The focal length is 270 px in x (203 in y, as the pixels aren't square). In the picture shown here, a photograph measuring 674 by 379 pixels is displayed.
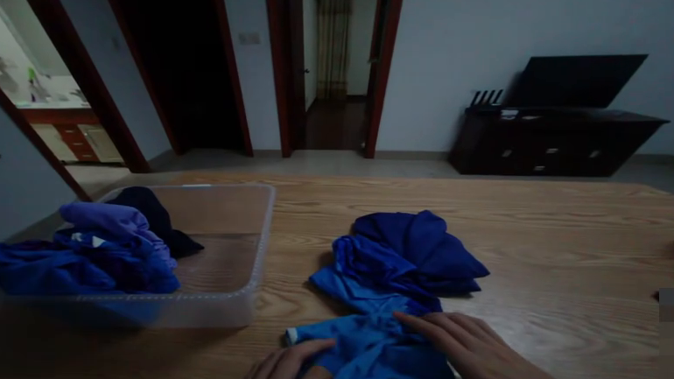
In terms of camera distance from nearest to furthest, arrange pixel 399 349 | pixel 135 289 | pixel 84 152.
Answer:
pixel 399 349
pixel 135 289
pixel 84 152

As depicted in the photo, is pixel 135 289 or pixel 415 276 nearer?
pixel 135 289

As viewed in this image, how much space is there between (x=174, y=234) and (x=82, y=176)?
338.1cm

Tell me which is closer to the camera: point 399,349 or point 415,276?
point 399,349

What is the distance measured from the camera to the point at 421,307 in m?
0.36

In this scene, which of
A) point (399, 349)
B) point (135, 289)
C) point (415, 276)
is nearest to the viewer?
point (399, 349)

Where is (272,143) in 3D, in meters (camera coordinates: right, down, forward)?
(-0.660, -0.601, 2.740)

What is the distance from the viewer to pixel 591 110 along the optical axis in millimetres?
2306

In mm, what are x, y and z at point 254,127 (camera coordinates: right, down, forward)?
(-807, -790, 2659)

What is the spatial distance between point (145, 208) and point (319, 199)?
1.286 feet

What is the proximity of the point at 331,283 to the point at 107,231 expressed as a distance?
32.5 cm

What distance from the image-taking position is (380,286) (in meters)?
0.38

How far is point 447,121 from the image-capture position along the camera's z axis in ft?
8.41

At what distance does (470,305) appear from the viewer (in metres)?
0.40

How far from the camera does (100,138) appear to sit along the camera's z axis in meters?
2.48

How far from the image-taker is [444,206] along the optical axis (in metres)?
0.70

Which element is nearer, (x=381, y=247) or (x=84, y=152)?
(x=381, y=247)

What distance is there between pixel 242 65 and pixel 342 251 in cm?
255.4

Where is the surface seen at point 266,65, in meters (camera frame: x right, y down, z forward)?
(-0.593, -1.324, 2.337)

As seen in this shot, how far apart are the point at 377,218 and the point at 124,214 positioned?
425 millimetres

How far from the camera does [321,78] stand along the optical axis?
21.028 feet

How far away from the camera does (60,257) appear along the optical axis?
23.6 cm

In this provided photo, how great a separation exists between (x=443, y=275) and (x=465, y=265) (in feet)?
0.15
